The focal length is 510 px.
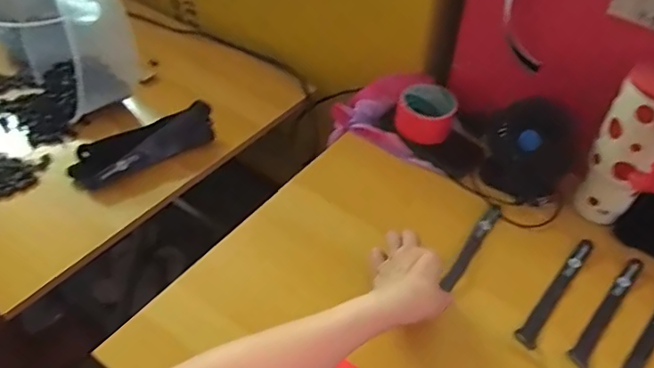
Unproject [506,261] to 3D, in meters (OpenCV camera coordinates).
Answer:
(0.232, 0.100, 0.639)

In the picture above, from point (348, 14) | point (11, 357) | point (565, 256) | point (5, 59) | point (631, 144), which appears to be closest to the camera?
point (631, 144)

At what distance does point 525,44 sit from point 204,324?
553mm

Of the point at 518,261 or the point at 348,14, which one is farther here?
the point at 348,14

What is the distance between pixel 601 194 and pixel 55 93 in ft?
2.876

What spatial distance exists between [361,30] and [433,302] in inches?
41.65

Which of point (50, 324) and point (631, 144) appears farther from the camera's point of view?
point (50, 324)

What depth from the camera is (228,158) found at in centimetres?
87.0

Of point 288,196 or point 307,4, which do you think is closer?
point 288,196

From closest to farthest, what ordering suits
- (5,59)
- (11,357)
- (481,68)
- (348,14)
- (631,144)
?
(631,144) → (481,68) → (5,59) → (11,357) → (348,14)

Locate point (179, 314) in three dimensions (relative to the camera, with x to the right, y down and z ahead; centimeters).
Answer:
(-17.0, 15.4, 61.6)

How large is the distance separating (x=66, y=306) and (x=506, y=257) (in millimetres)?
1013

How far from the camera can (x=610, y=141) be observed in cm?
61.2

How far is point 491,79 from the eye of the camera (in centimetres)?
77.1

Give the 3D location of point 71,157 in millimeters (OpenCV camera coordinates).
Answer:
(-390, -40, 836)

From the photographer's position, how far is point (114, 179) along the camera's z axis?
0.818m

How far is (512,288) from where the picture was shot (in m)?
0.608

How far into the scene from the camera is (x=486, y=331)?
22.12 inches

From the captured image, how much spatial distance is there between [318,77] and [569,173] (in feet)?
3.341

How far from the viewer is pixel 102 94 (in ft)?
2.877

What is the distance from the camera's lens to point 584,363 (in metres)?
0.534

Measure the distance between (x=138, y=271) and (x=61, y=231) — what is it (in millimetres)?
529

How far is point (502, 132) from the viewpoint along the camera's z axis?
0.689 meters
